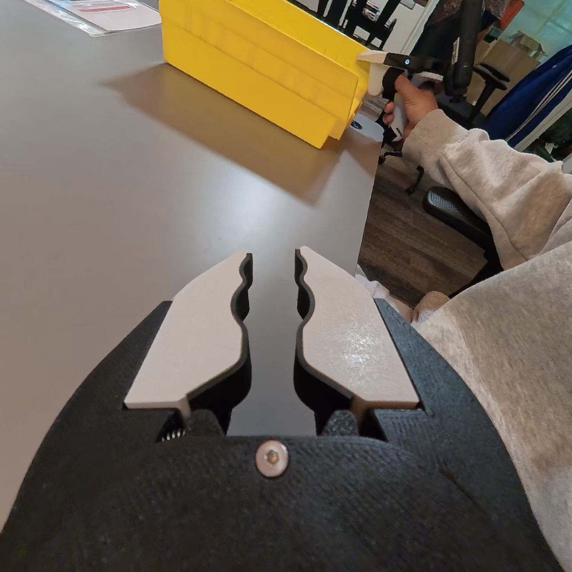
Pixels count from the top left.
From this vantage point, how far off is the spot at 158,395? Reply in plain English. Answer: The camera is separated from the spot at 158,395 by 0.065 m.
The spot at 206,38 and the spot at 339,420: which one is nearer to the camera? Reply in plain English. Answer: The spot at 206,38 and the spot at 339,420 differ in depth, and the closer of them is the spot at 339,420.
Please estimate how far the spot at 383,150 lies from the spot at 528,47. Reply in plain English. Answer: distance from the spot at 383,150 to the spot at 528,47 is roughly 3.541 m
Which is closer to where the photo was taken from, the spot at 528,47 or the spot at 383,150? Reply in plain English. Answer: Looking at the spot at 528,47 and the spot at 383,150, what sits nearer the lens is the spot at 383,150.
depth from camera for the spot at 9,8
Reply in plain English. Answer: From the look of it, the spot at 9,8 is 0.314 m from the camera.
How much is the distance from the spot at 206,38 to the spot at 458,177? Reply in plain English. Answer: The 3D distance between the spot at 206,38 and the spot at 458,177 comes to 0.407 m.
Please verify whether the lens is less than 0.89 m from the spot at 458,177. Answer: Yes.
